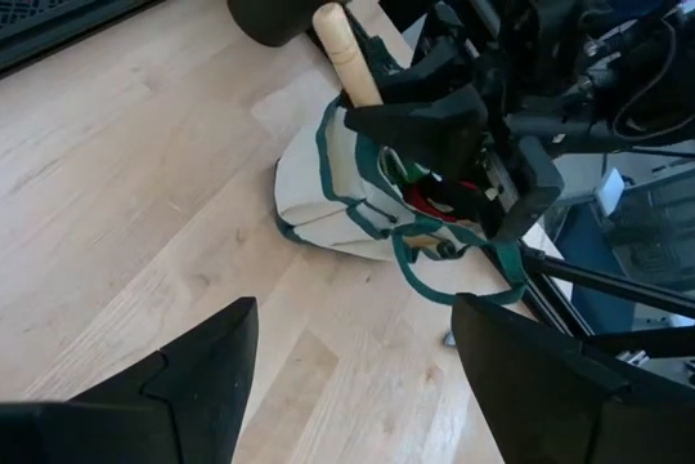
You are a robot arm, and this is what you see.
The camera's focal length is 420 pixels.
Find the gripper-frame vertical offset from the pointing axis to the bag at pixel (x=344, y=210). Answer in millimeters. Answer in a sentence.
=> The up/down offset of the bag at pixel (x=344, y=210) from the tool axis, in the tool frame, is 40 mm down.
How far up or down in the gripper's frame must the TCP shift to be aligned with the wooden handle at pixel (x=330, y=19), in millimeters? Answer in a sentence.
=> The up/down offset of the wooden handle at pixel (x=330, y=19) from the tool axis, in the gripper's frame, is 86 mm up.
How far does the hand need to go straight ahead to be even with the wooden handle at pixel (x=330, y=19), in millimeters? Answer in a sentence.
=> Moving straight along its axis, the tool tip reaches the level of the wooden handle at pixel (x=330, y=19) after 134 mm.
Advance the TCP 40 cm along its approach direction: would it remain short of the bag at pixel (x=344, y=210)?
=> No.
